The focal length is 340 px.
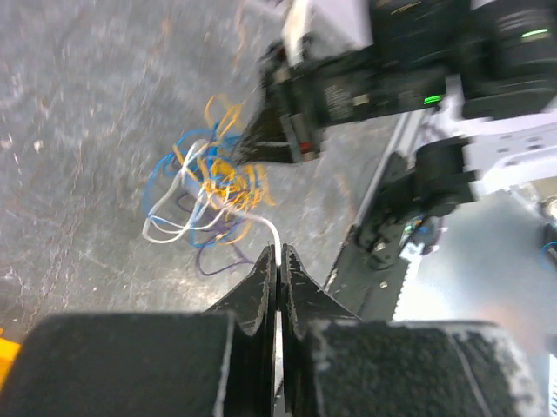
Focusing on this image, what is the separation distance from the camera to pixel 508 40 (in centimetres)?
21.2

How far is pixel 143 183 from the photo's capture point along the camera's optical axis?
374 millimetres

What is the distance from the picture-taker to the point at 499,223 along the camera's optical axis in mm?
666

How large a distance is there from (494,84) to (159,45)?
390 mm

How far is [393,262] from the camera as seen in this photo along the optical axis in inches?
19.59

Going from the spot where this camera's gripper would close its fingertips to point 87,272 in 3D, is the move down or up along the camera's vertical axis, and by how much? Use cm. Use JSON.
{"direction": "down", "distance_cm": 4.1}

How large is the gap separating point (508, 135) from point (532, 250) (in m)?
0.425

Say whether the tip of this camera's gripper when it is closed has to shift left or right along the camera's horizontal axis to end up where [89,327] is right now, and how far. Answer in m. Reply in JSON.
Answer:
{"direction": "left", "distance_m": 0.017}

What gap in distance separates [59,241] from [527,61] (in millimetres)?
402

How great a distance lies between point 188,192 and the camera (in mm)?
395

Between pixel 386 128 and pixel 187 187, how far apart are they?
376 millimetres

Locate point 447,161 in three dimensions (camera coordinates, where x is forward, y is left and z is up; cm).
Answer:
(41.4, -20.0, 5.9)

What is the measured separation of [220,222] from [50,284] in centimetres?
17.6

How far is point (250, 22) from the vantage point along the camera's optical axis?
527 millimetres

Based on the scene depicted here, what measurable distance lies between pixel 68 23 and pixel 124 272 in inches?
11.76

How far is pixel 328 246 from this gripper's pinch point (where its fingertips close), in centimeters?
32.2

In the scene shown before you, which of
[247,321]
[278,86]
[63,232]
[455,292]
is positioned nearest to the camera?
[247,321]

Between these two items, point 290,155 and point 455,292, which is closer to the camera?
point 290,155

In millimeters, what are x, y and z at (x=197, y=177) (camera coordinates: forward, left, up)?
(406, 103, 38)

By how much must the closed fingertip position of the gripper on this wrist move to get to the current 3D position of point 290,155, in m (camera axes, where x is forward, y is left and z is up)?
(0.177, -0.008, 0.071)

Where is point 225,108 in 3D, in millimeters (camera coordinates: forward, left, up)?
(456, 78, 136)

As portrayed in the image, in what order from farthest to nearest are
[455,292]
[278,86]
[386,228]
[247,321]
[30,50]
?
[455,292] > [386,228] > [30,50] > [278,86] > [247,321]

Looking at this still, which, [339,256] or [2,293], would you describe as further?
[339,256]

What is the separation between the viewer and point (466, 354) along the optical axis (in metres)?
0.031

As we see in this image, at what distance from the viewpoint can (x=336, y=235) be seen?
476 mm

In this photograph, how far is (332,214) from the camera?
48.4cm

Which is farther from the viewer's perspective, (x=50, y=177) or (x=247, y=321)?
(x=50, y=177)
